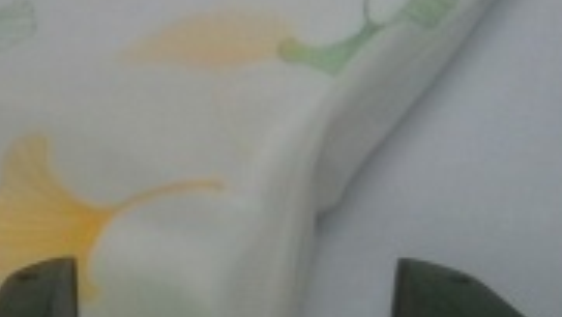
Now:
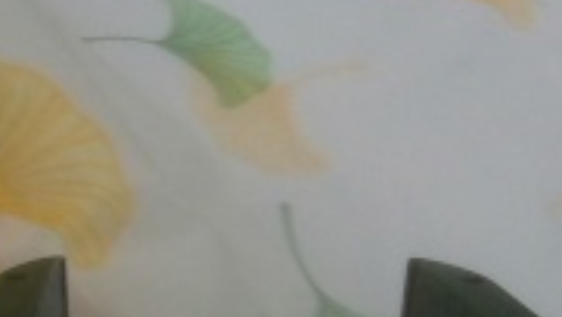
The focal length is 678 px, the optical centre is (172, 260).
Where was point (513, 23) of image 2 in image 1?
out of view
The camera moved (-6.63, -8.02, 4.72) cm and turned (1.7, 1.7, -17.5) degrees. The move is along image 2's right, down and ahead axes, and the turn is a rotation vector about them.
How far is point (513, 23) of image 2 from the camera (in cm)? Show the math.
In image 1: out of view, so can't triangulate
Depth by eye ≈ 23.8 cm
